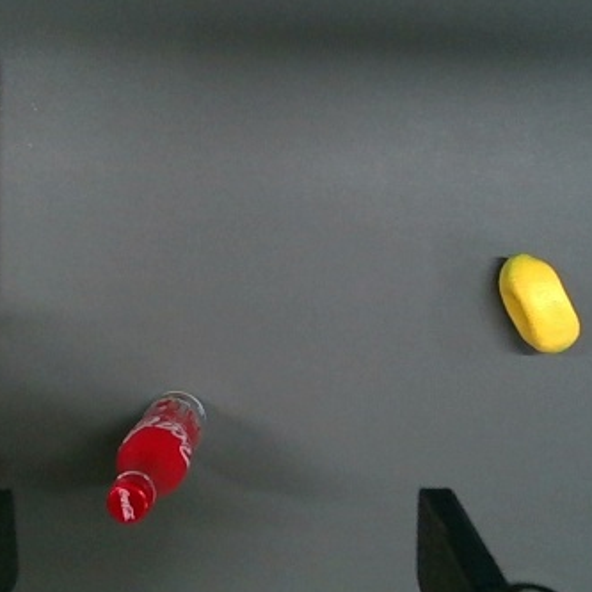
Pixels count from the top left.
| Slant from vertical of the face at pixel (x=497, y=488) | 90° |
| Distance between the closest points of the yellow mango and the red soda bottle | 10.4 in |
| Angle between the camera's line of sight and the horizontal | 84° |
